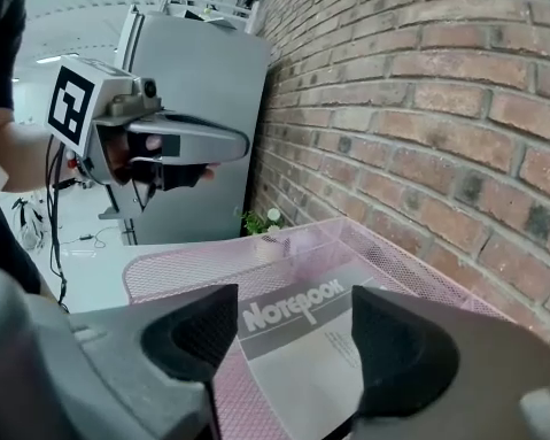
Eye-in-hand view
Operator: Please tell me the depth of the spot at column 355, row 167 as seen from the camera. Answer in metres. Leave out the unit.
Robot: 0.322
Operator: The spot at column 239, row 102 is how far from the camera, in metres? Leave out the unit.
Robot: 0.561
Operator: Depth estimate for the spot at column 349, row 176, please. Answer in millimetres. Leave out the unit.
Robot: 339
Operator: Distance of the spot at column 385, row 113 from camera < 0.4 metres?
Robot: yes
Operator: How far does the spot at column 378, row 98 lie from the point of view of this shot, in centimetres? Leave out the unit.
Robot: 24.6
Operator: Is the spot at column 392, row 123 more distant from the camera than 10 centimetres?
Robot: yes
